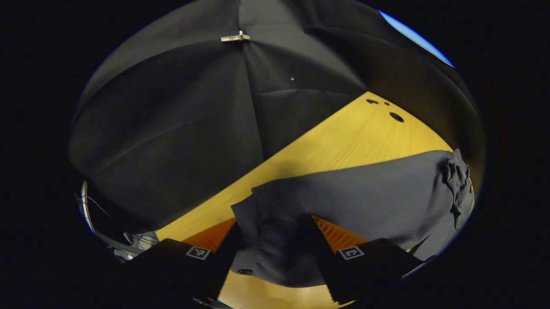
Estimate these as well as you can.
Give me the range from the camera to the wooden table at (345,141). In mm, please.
~251mm
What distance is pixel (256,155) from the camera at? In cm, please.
~66.7cm
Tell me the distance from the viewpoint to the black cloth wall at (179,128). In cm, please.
~39.1cm
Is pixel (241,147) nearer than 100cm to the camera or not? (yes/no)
Yes
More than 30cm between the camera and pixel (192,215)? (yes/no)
No
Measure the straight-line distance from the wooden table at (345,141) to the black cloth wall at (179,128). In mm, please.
~492mm
